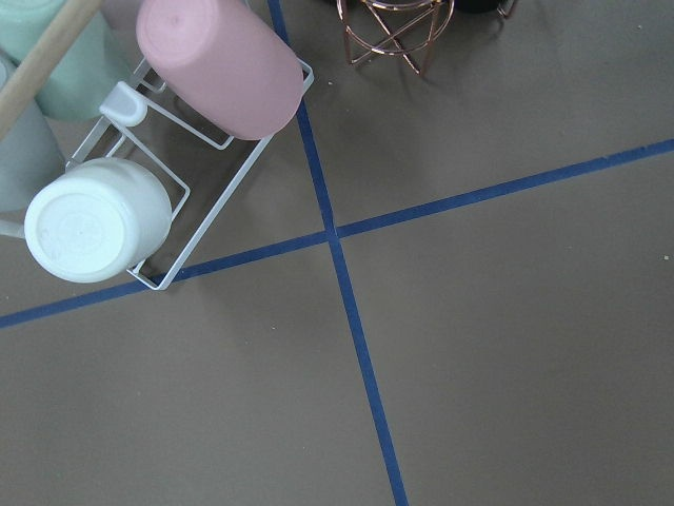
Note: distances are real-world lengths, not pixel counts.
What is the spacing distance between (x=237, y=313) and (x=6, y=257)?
0.223 meters

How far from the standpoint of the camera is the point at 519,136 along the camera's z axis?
41.8 cm

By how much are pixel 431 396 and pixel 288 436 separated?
0.123 metres

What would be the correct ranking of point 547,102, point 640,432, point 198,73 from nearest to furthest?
point 198,73 → point 640,432 → point 547,102

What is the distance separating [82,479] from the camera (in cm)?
41.8

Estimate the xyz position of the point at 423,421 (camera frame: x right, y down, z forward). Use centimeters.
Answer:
(7.0, 13.5, 39.9)

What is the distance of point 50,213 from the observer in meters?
0.268

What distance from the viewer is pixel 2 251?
44.7cm

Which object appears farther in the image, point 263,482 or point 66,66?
point 263,482

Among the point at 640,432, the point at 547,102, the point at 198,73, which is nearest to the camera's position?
the point at 198,73

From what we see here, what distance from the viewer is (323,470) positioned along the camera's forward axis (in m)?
0.402

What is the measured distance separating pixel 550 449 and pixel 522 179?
22.0cm

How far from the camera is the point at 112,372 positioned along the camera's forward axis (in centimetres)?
42.6

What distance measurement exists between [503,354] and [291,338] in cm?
17.6

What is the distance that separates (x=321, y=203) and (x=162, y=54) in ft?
0.635

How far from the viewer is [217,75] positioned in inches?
10.75

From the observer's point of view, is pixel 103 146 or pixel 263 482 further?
pixel 103 146

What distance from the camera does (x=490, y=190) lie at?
1.363 ft

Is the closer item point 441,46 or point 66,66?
point 66,66

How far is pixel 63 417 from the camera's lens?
0.426 meters

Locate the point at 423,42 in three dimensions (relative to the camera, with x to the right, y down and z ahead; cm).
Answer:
(7.6, -18.8, 43.3)

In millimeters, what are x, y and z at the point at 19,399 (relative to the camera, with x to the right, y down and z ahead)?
(-281, 127, 431)

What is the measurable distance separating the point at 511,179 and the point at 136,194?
11.65 inches
